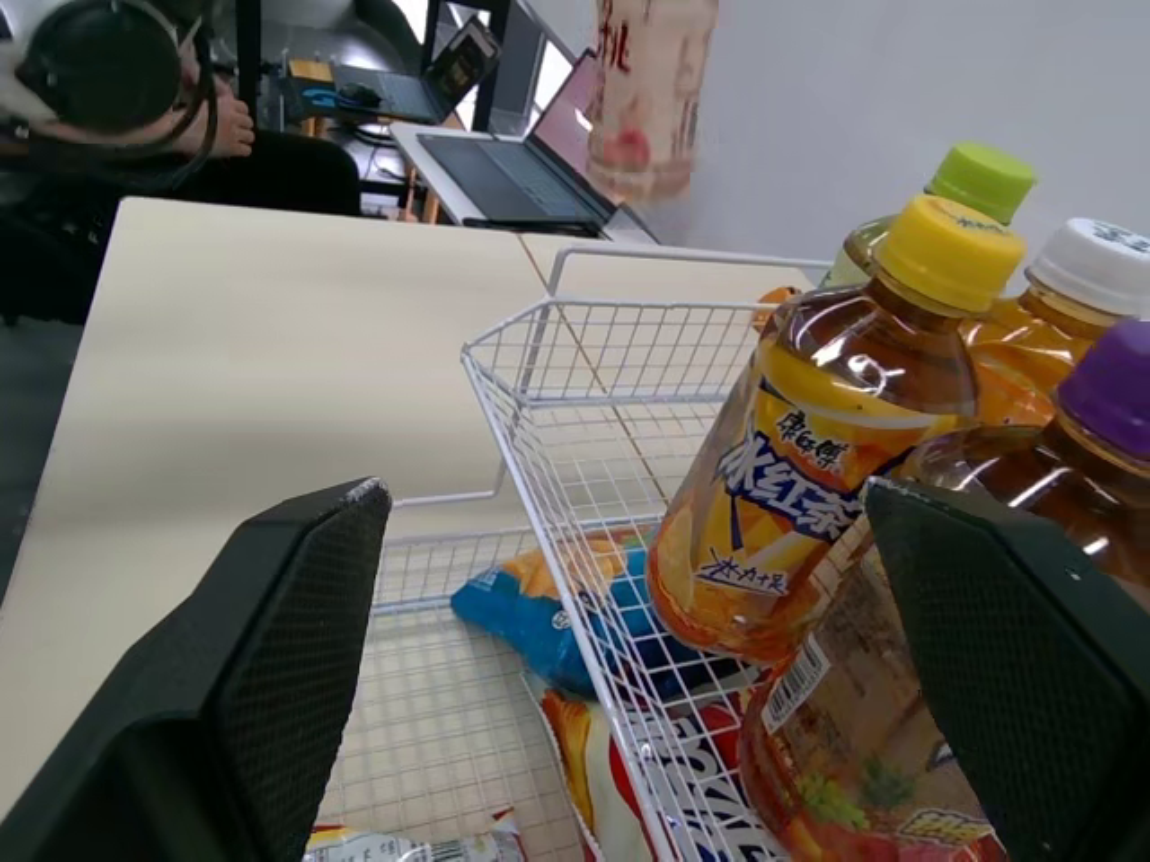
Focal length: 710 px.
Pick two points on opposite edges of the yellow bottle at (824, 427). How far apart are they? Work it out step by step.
Physical size ≈ 14.9 cm
Opposite edges: (669, 630), (986, 217)
Apparent size = √((986 − 669)² + (630 − 217)²) = 521 px
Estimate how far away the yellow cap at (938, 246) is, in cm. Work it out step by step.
Physical size ≈ 2.8 cm
Opposite edges: (894, 222), (1004, 283)
Apparent size = √((1004 − 894)² + (283 − 222)²) = 126 px
Distance = focal length × physical size / apparent size = 710 × 2.8 / 126 = 15.8 cm
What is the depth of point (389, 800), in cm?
30.6
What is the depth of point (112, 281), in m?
0.533
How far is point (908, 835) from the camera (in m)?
0.167
